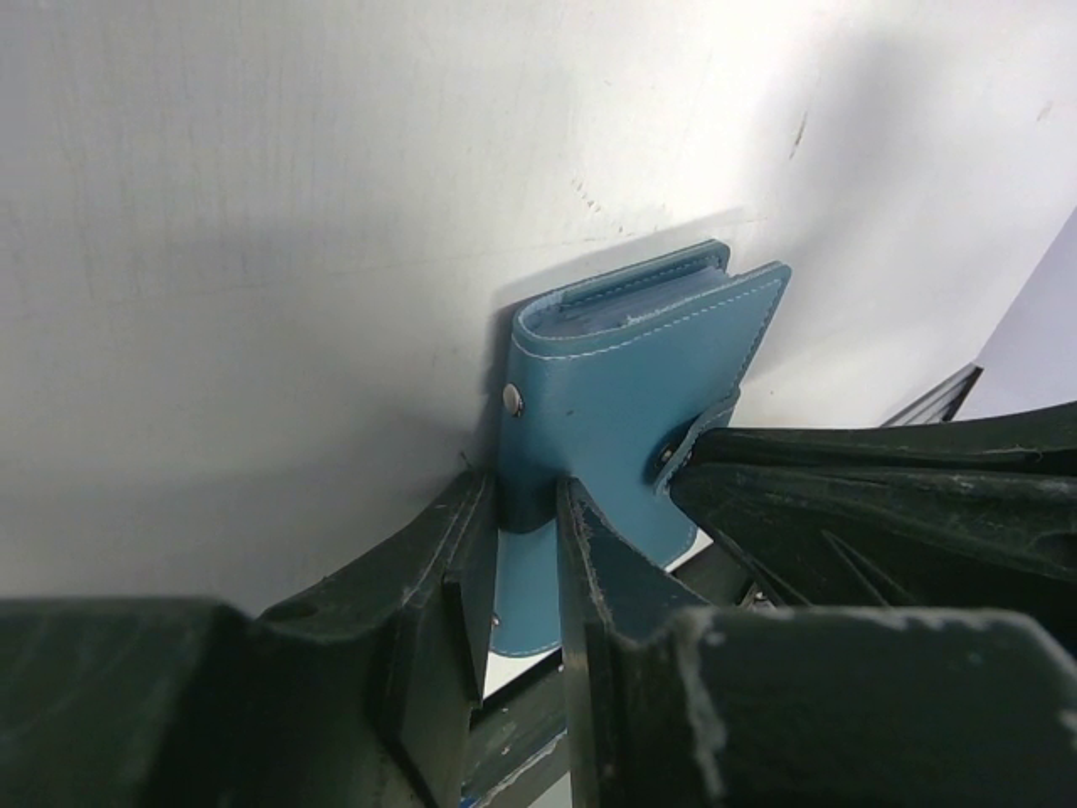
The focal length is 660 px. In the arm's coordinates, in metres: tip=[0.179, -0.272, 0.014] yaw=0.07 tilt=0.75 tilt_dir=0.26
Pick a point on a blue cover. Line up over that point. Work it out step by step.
Blue cover: pixel (631, 379)
Going straight down, the gripper lands at: (525, 482)
Offset right in the image ~ 0.024 m
Offset up in the image ~ 0.022 m
Image right, in the arm's axes = (cos(yaw), sin(yaw)) = (cos(0.07), sin(0.07)) = (0.998, 0.070)
Image up, in the arm's axes = (-sin(yaw), cos(yaw)) = (-0.070, 0.998)
Move = offset right * image right + offset up * image up = 0.024 * (0.998, 0.070) + 0.022 * (-0.070, 0.998) = (0.022, 0.024) m
Target = tip + move = (0.179, -0.272) + (0.022, 0.024) = (0.201, -0.248) m
Distance to move = sqrt(0.022**2 + 0.024**2) = 0.033 m
Lined up before moving (within 0.02 m)? 0.033 >= 0.02, so no
